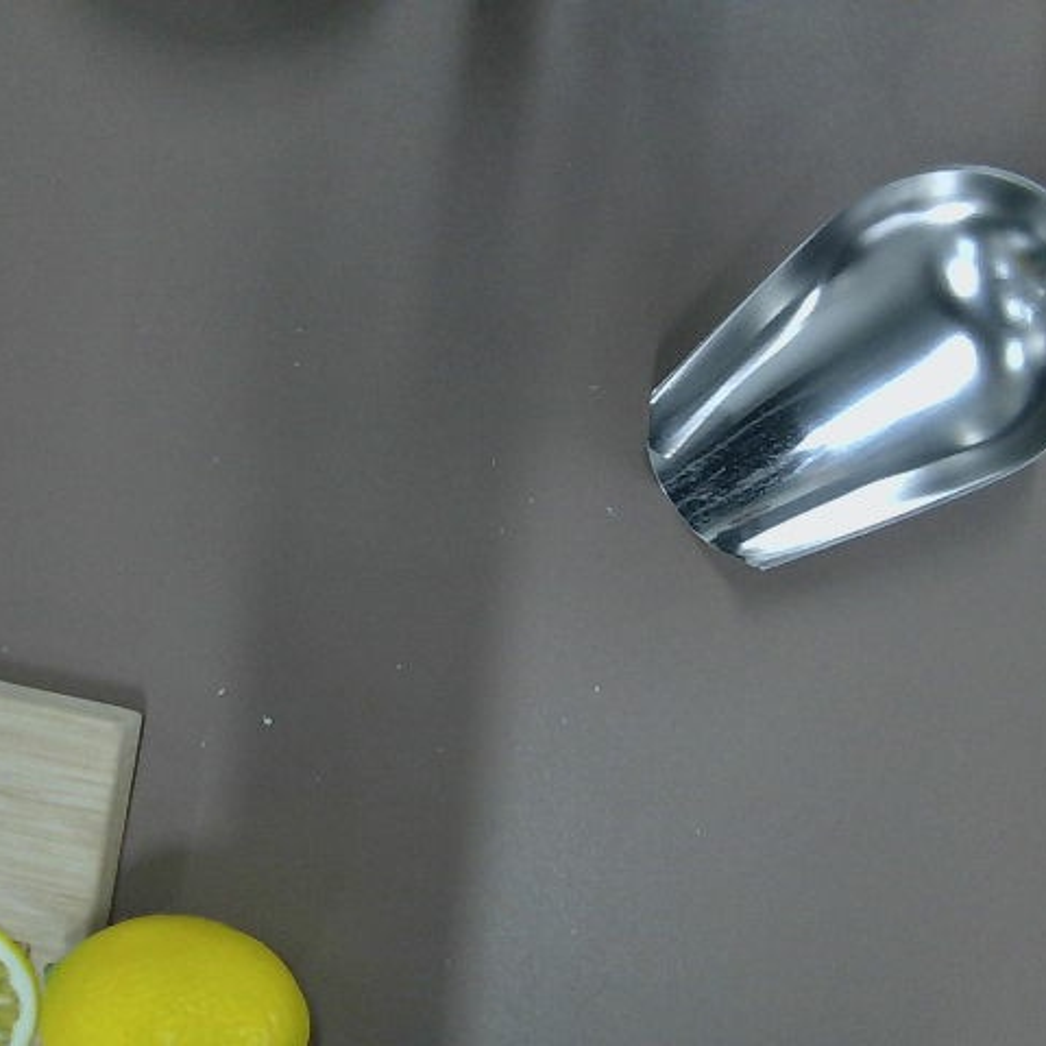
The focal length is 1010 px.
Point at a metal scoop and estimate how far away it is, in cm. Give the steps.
Location: (927, 347)
Edges: (919, 174), (1032, 458)
Span in the image = √((1032 - 919)² + (458 - 174)²) = 306 px
Actual span ≈ 9.4 cm
Depth = focal length × actual span / span in the image = 1010 × 9.4 / 306 = 31.0 cm
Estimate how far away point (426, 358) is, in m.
0.352
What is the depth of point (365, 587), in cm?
35.5
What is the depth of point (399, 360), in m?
0.352
